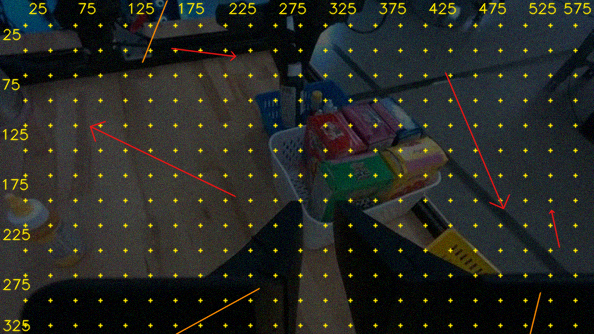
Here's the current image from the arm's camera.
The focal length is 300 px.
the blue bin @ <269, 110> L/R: left
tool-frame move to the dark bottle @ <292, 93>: left: 1.4 cm, up: 0.3 cm and forward: 33.0 cm
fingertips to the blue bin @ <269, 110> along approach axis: 40.9 cm
